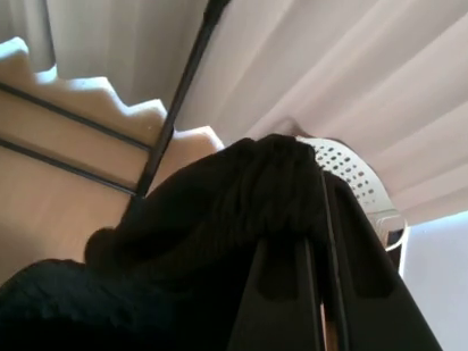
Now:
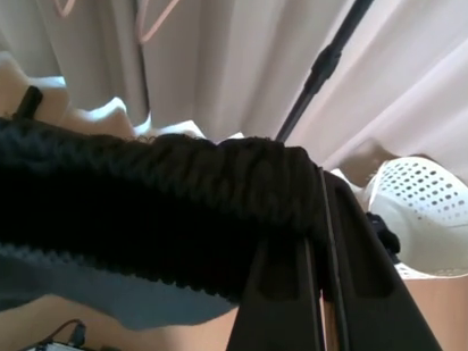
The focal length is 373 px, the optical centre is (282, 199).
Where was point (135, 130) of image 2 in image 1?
[38, 75]
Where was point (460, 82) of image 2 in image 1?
[370, 59]
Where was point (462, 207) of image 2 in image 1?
[371, 196]
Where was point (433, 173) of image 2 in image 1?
[347, 159]
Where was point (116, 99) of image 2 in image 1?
[17, 39]
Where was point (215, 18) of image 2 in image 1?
out of view
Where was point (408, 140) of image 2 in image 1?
[322, 120]
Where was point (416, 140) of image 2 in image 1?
[329, 121]
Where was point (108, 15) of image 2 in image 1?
out of view
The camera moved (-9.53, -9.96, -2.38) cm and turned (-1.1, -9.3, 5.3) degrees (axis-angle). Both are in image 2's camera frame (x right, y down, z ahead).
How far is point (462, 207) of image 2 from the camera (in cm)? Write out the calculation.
In image 1: (371, 196)
Lens distortion: small
Without the rotation = (371, 196) rotated by (1.1, 9.3, -5.3) degrees = (437, 177)
Disparity in y = 177 - 207 = -30 px
Pixels from centre = 177 - 199 = -22 px
Depth = (focal length * move down - pixels from centre * move ahead) / disparity = (373 * (-9.96) - (-22) * (-2.38)) / (-30) = (-3715.08 - 52.36) / (-30) = -3767.44 / (-30) = 125.6 cm
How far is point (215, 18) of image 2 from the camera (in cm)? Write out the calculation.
In image 1: out of view, so can't triangulate
Estimated depth ~ 81.1 cm
